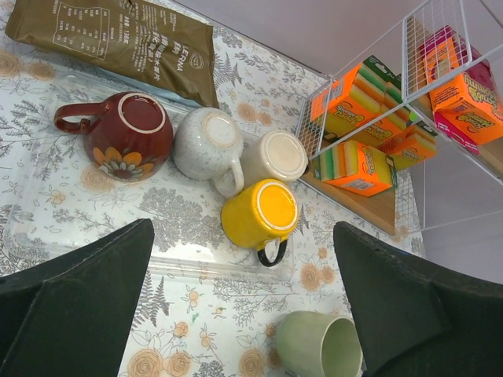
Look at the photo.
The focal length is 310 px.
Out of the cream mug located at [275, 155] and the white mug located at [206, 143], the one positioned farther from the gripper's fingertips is the cream mug.
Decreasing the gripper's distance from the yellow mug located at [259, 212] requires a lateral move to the right.
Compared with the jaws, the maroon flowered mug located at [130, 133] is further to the left in the image.
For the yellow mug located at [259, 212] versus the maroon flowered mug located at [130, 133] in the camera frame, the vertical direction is down.
